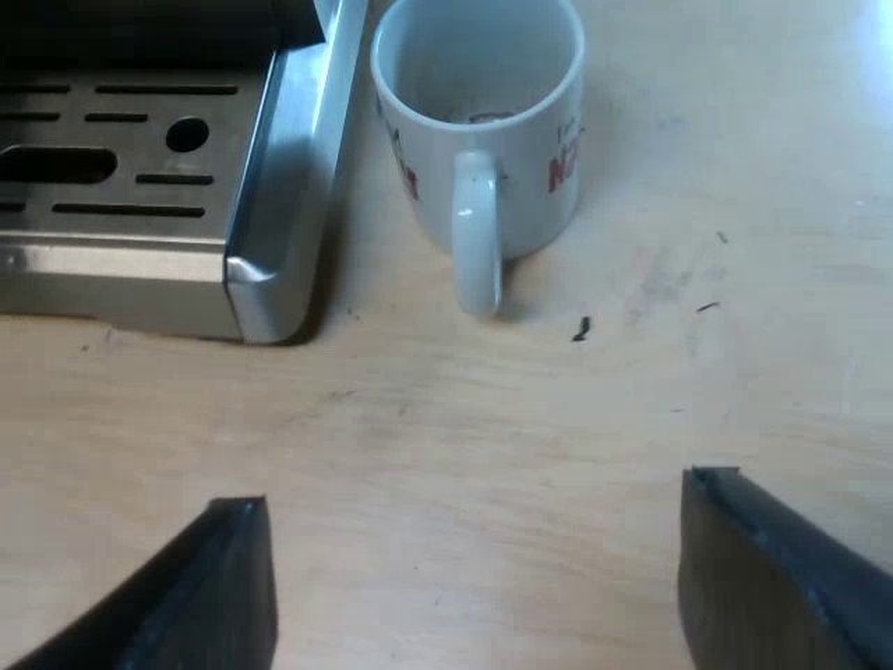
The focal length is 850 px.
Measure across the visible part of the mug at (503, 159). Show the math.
Actual span: about 7.7 cm
Edge pixels: (396, 159), (578, 159)
Span in the image = 578 - 396 = 182 px
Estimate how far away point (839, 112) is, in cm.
41.3
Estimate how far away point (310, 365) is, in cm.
37.9
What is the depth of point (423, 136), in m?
0.319
